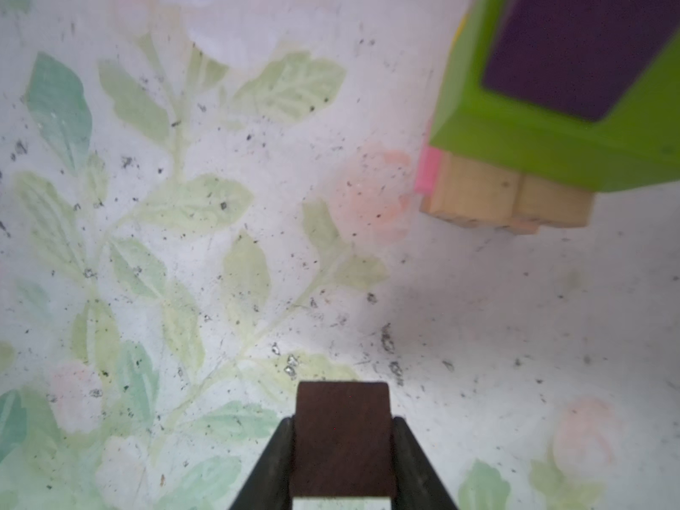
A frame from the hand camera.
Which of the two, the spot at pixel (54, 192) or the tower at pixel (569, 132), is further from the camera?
The spot at pixel (54, 192) is further.

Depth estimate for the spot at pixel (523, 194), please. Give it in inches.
Estimated at 4 in.

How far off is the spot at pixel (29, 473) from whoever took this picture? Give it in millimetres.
I'd estimate 158 mm.

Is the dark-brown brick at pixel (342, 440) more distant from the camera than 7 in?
Nope

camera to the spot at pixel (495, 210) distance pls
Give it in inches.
Somewhere near 4 in.

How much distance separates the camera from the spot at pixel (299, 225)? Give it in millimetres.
About 143 mm.

